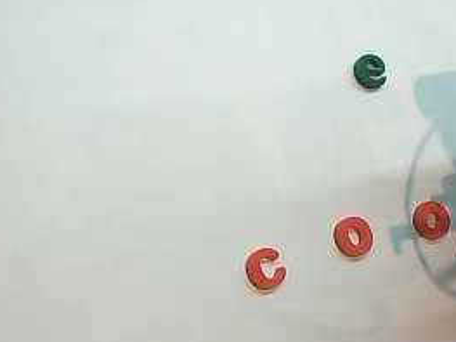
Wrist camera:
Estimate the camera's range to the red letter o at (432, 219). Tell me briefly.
Roughly 512 mm from the viewpoint.
